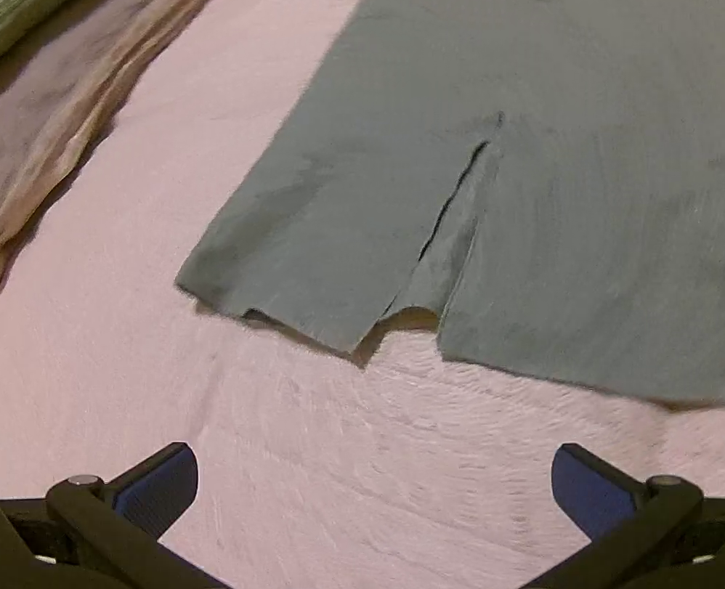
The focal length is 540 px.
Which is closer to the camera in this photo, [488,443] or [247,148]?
[488,443]

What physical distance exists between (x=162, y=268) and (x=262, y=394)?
0.173 m

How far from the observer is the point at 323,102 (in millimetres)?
448

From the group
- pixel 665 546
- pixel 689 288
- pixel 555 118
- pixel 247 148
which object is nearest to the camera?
pixel 665 546

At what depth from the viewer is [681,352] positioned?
0.768ft

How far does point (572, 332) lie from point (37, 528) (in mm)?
250

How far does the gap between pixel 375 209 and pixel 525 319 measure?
0.432 ft

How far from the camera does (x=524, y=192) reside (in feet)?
1.046

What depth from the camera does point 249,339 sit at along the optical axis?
35.3 cm

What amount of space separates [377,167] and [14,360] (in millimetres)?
401

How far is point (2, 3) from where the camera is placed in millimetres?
493

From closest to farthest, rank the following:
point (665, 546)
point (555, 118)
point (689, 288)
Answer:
point (665, 546), point (689, 288), point (555, 118)

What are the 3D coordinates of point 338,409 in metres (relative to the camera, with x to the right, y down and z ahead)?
(-0.013, 0.064, 0.300)

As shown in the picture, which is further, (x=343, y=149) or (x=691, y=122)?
(x=343, y=149)

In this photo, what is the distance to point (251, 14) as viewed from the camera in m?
0.635

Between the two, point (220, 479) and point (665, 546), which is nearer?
point (665, 546)

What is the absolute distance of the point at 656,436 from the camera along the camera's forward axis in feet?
0.729

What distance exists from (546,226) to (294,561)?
23.4cm

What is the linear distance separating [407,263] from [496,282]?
0.190 ft

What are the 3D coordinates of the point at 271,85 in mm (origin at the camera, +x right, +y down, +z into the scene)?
(-92, -211, 516)

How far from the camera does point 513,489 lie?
0.787 ft

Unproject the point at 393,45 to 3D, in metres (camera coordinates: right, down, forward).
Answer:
(0.027, -0.225, 0.455)

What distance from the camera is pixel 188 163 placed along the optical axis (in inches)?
19.70
